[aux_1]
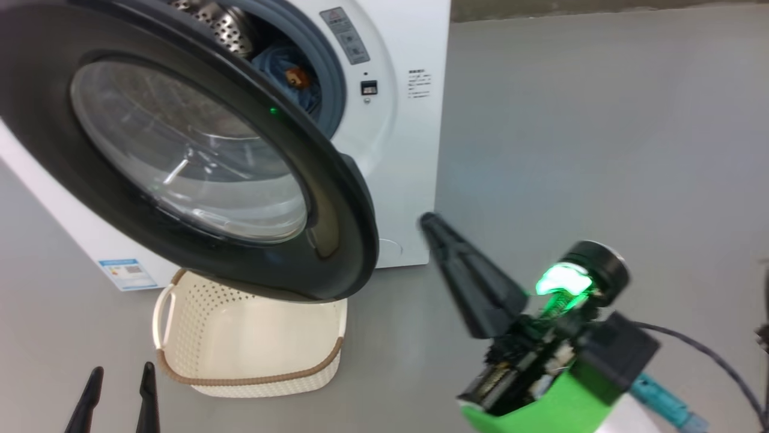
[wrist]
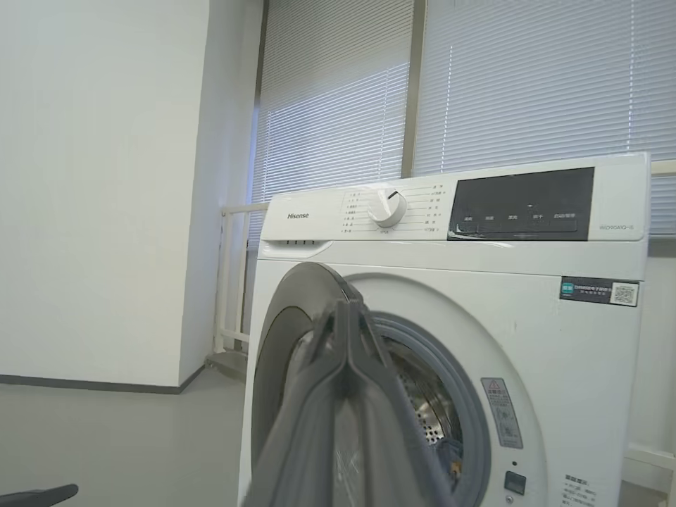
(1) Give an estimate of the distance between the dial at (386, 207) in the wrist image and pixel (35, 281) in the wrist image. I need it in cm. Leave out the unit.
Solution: 162.9
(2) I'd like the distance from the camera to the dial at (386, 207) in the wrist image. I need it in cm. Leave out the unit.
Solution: 48.7
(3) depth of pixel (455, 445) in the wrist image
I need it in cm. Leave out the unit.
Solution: 41.7
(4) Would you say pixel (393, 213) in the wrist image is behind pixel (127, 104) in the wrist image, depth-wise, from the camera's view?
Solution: no
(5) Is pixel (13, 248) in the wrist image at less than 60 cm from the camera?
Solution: no
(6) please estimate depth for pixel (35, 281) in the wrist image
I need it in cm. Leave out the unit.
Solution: 140.7
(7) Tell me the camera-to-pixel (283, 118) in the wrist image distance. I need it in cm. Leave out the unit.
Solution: 167.7
